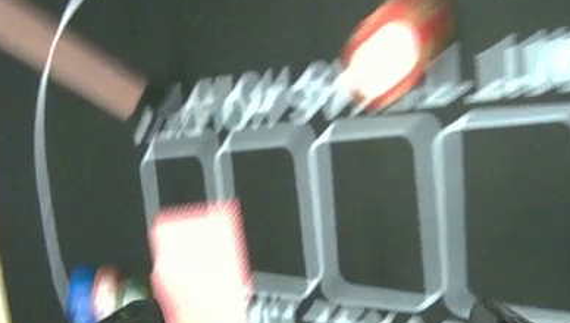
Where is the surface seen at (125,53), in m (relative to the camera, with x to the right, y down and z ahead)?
(-0.111, -0.074, 0.463)

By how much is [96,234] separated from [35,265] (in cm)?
11.4

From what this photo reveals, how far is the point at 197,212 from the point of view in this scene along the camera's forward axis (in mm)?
430

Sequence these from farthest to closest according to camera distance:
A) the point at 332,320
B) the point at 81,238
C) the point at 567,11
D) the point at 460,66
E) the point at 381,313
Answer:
the point at 81,238 > the point at 332,320 > the point at 381,313 > the point at 460,66 > the point at 567,11

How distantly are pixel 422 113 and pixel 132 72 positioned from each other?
0.757 ft

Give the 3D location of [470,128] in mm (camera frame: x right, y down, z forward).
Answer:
(86, -15, 294)

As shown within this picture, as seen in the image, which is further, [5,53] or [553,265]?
[5,53]

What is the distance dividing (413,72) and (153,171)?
0.22 m

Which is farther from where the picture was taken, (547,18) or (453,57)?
(453,57)

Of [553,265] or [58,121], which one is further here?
[58,121]

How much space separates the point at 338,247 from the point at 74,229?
0.28 meters

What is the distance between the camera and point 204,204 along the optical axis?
1.386 ft

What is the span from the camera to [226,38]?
1.297 ft

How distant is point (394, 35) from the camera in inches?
12.06

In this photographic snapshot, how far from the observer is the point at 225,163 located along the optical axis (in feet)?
1.33

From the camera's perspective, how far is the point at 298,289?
1.231 ft

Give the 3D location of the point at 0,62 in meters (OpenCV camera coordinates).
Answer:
(-0.252, -0.086, 0.590)

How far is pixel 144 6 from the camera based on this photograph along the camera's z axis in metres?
0.44

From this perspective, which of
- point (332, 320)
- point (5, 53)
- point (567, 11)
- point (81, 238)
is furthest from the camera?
point (5, 53)

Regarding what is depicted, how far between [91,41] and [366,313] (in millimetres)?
292

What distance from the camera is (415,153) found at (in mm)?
315

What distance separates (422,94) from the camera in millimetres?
310

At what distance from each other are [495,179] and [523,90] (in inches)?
1.63
